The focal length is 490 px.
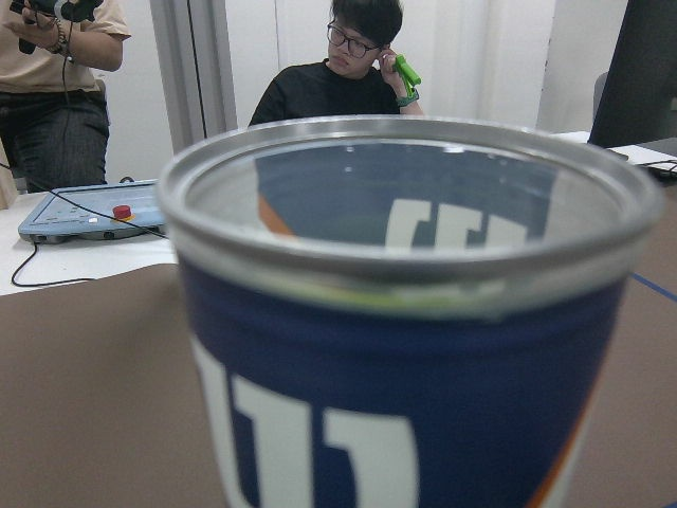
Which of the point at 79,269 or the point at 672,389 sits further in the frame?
the point at 79,269

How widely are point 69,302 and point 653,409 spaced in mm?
498

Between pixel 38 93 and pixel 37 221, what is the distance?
610mm

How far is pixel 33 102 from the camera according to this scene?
124.7cm

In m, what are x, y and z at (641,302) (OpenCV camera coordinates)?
(0.284, 0.043, 0.459)

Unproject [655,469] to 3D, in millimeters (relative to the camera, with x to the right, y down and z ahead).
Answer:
(191, 129, 294)

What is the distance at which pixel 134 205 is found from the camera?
35.37 inches

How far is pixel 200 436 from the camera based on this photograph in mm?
322

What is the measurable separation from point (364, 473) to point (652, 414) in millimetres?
288

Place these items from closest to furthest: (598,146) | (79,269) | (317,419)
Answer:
(317,419) → (79,269) → (598,146)

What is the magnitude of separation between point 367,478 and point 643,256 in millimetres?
520

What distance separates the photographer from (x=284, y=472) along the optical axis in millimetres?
147

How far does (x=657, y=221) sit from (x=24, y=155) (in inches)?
52.06

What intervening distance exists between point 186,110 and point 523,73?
1937mm

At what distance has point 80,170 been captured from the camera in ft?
3.949

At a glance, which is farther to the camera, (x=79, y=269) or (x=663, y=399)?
(x=79, y=269)

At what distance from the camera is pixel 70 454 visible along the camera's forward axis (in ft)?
1.017

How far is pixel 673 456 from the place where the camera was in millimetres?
303

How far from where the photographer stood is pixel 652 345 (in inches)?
15.78

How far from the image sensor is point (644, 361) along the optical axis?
383 millimetres

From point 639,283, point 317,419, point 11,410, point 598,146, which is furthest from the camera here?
point 598,146

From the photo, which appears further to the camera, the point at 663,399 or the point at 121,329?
the point at 121,329

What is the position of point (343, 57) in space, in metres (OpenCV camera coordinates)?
(0.012, -0.502, 1.242)
